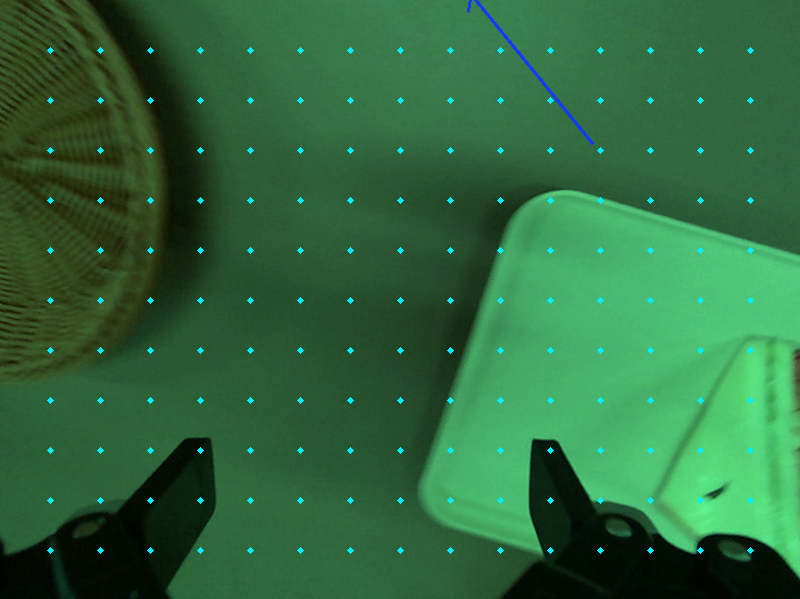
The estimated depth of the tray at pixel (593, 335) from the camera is 14.0 inches.
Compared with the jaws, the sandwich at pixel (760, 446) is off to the right.
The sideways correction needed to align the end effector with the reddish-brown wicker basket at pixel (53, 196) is 8.9 inches left.
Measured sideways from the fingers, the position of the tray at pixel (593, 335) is 5.1 inches right.
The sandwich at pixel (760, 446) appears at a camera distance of 14.5 inches.
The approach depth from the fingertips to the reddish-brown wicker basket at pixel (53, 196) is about 8.1 inches.
